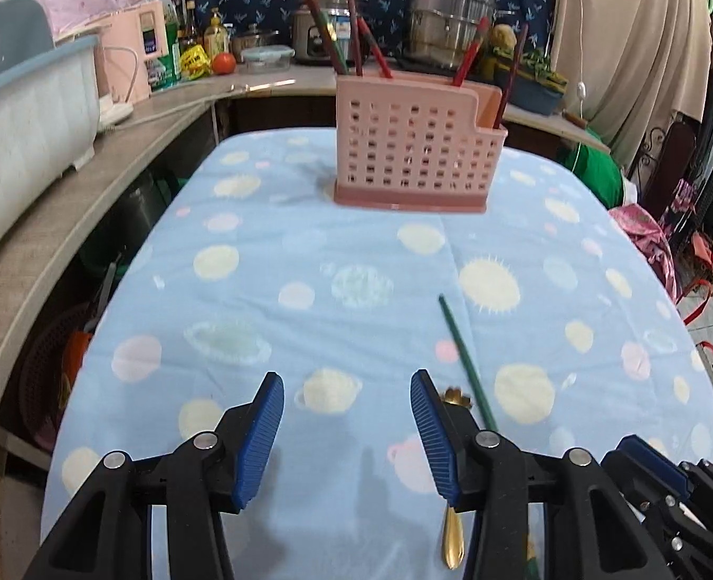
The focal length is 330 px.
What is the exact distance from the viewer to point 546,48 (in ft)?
2.729

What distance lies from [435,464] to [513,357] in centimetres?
18.2

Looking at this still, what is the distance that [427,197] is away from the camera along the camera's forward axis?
0.350 meters

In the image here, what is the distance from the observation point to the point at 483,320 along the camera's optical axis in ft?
0.846

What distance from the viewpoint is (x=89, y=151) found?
0.310 m

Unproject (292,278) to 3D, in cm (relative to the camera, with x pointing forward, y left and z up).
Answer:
(27.7, 5.5, 1.0)

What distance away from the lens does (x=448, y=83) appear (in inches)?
11.75

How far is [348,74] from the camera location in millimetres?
258

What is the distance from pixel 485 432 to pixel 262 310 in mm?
206

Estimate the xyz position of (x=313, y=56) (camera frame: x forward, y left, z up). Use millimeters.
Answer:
(783, 121, 699)

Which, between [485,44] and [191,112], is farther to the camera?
[485,44]

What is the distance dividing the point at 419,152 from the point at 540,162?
383mm

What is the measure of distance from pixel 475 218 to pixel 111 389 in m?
0.400

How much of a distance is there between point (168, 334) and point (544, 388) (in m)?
0.301

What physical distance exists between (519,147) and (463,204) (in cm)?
69.2

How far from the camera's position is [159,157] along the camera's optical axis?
1.767 ft

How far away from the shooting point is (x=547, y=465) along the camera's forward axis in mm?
66

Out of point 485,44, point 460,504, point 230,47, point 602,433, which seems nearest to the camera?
point 460,504

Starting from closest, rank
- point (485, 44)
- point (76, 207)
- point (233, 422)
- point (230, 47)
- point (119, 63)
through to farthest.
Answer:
point (233, 422) → point (76, 207) → point (119, 63) → point (485, 44) → point (230, 47)

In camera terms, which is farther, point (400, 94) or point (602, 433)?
point (400, 94)

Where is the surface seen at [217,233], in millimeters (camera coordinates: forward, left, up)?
(312, 144, 59)

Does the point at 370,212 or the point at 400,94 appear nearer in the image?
the point at 400,94

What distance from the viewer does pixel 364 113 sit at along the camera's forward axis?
27.9 centimetres
